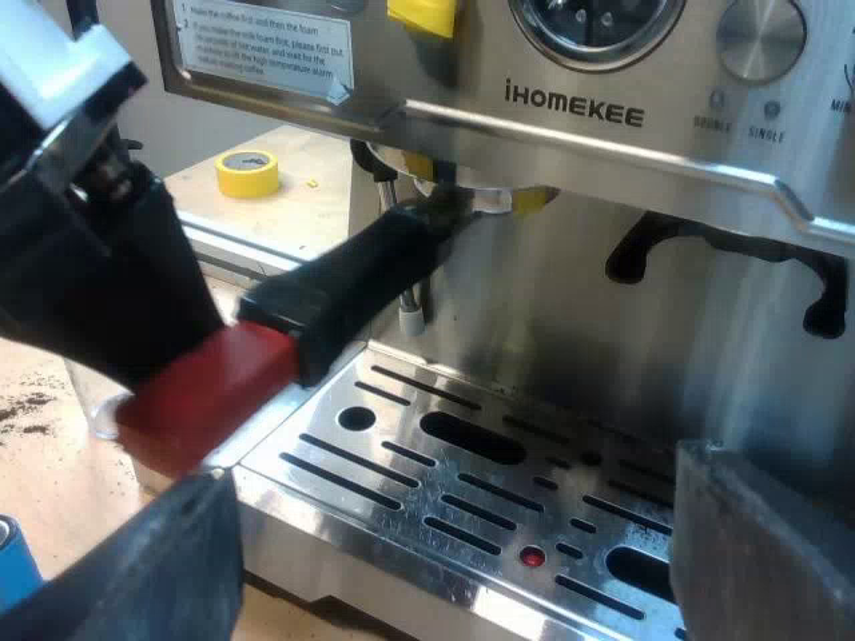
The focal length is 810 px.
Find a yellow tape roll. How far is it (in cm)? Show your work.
Location: (246, 171)
Edges: (217, 174), (277, 174)
Span in pixels = 277 - 217 = 60 px
Physical span ≈ 5.2 cm
Distance = focal length * physical span / span in pixels = 810 * 5.2 / 60 = 70.2 cm
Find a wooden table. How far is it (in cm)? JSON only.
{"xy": [315, 148], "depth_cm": 83.3}
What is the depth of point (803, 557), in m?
0.08
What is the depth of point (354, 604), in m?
0.36
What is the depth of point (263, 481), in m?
0.37
